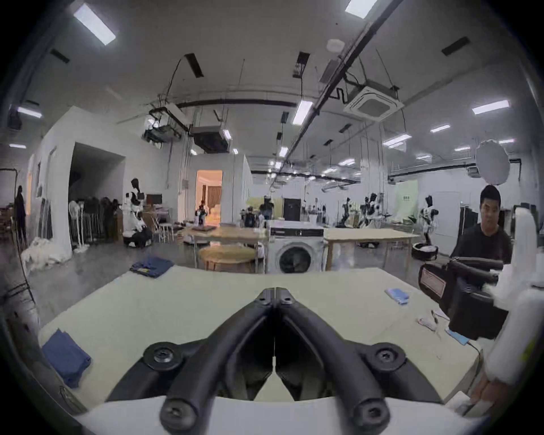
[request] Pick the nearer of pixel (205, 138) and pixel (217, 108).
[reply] Pixel (205, 138) is nearer.
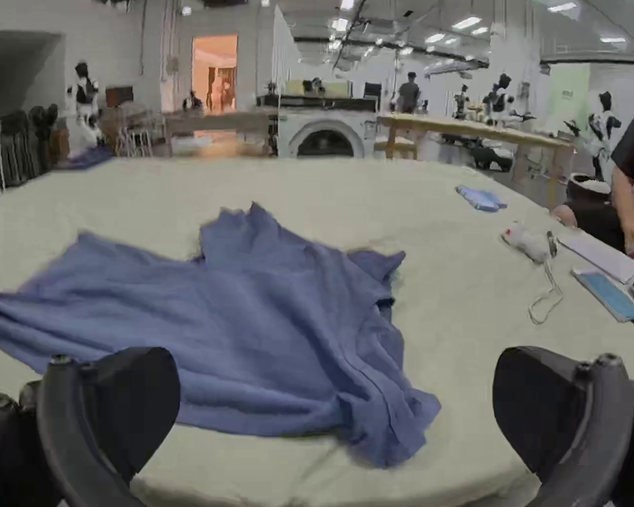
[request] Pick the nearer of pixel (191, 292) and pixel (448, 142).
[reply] Pixel (191, 292) is nearer.
